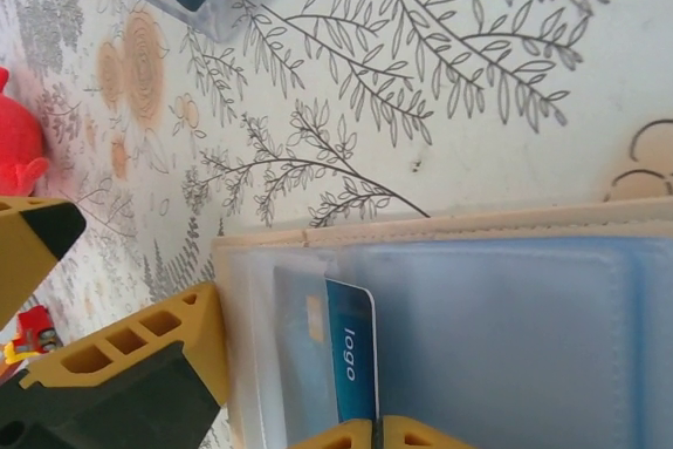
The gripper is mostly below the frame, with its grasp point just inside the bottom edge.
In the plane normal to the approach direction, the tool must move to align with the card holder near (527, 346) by 0.026 meters to the right and 0.024 meters up.
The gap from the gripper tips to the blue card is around 0.023 meters.
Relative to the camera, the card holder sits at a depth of 0.082 meters.
